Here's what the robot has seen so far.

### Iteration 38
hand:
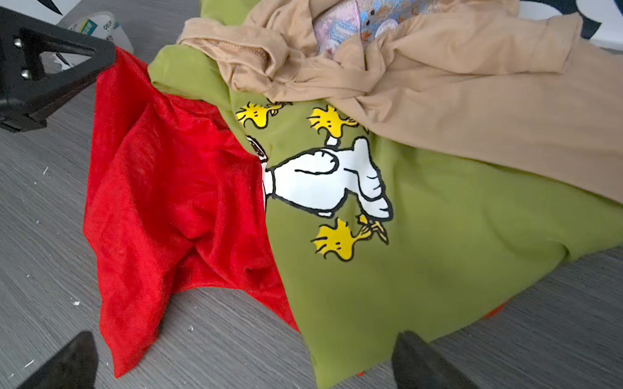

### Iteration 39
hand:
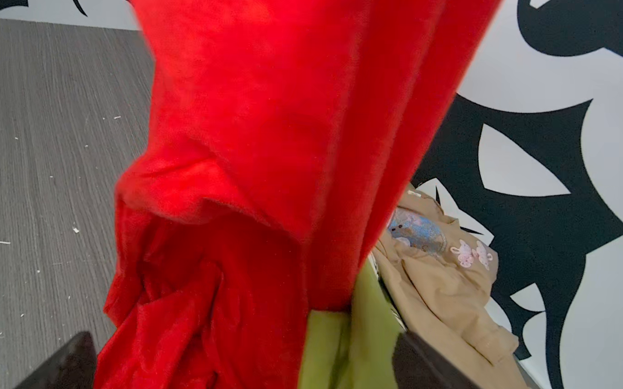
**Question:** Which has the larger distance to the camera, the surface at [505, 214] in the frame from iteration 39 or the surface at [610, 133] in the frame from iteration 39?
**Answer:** the surface at [505, 214] in the frame from iteration 39


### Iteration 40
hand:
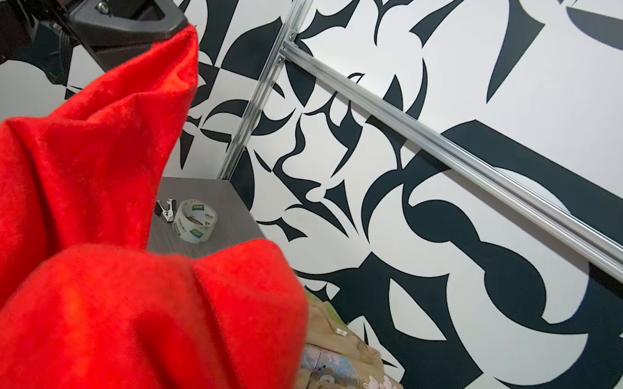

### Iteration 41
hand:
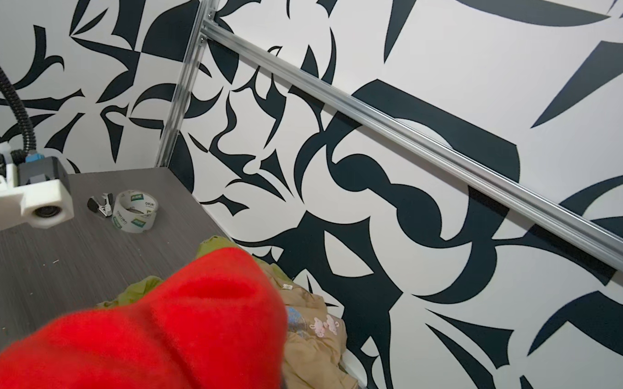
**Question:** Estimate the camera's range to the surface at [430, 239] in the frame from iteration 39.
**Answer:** 41.4 cm

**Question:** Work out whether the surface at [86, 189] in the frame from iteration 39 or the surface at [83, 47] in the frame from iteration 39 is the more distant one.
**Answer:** the surface at [83, 47] in the frame from iteration 39

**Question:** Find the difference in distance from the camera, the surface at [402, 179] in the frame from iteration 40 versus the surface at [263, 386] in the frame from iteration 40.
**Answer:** 56.0 cm

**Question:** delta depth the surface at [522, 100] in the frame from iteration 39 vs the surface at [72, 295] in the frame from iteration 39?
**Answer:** 20.5 cm

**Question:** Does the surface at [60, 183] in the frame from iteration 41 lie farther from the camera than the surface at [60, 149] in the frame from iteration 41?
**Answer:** no

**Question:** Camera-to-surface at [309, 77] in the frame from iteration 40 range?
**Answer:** 76.1 cm

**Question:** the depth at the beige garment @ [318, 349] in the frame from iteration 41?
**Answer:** 54.9 cm

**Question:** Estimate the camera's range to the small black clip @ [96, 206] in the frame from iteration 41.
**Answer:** 58.2 cm

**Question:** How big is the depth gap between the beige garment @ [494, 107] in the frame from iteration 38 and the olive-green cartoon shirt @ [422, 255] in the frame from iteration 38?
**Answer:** 4.4 cm

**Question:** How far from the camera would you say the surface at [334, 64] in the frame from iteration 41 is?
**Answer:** 61.4 cm

